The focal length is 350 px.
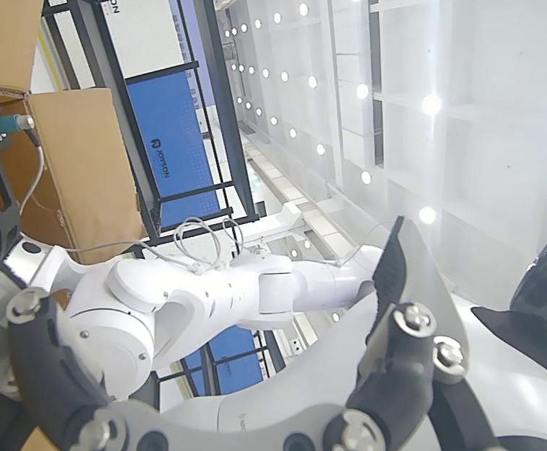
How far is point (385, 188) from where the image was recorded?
6.752m

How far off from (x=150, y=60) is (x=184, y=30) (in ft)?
1.222

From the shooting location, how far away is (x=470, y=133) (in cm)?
509.8

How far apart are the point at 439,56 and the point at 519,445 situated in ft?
19.120

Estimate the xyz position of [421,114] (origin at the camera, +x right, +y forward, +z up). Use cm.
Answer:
(235.6, 568.8, 177.0)

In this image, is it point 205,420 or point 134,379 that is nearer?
point 134,379

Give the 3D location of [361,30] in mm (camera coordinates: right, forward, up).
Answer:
(1585, 6142, 3487)

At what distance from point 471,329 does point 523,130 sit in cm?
516.2

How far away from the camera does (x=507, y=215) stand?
4.989 metres

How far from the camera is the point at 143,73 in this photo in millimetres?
2663

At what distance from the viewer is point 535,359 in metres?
0.483

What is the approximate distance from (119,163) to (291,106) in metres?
8.316

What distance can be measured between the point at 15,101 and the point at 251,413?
526mm

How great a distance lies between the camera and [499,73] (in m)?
4.566

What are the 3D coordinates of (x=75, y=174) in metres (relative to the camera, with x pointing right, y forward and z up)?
(-0.249, 0.403, 0.063)

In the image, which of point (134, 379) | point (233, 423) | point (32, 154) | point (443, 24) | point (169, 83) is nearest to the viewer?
point (134, 379)

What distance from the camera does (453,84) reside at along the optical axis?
506.4cm

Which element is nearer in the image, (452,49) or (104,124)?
(104,124)

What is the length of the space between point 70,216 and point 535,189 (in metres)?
5.542

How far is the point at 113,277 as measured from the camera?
26.4cm

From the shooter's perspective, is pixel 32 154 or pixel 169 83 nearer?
pixel 32 154

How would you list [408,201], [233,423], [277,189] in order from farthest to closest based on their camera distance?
[277,189] → [408,201] → [233,423]

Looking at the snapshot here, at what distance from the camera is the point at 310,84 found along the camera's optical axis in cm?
745.7
